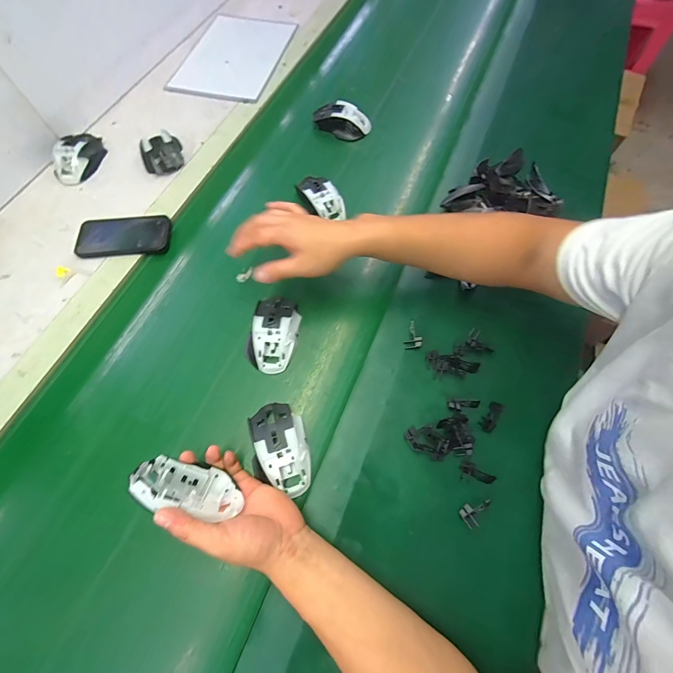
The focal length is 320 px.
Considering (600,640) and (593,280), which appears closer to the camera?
(600,640)

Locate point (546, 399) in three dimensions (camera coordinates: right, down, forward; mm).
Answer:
(281, 84, 433)

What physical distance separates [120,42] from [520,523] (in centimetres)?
104.0

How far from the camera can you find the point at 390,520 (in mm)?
398

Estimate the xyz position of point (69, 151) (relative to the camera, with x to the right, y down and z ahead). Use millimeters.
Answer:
(-473, -328, 573)

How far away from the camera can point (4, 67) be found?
0.498 meters

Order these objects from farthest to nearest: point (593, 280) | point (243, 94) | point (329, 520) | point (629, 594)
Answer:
point (243, 94)
point (329, 520)
point (593, 280)
point (629, 594)

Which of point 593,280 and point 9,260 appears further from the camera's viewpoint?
point 9,260

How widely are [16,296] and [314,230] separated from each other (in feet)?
1.568

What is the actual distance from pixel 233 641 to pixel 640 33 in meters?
2.105

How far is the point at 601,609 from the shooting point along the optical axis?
23.9 centimetres

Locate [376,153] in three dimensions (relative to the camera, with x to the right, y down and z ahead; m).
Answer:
(0.076, -0.350, 0.619)

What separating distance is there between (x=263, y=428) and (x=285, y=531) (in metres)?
0.122

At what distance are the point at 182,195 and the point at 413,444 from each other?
1.888ft

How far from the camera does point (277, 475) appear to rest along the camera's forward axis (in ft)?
1.295

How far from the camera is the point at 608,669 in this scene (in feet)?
0.707

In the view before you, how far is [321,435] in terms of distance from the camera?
1.439ft

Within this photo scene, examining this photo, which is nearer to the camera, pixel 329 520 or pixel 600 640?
pixel 600 640

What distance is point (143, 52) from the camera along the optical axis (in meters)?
0.650

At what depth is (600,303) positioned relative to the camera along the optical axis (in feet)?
1.025

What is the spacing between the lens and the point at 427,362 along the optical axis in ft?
1.553

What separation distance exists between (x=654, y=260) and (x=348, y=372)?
33.4 centimetres

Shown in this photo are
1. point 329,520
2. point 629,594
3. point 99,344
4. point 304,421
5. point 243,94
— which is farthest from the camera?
point 243,94
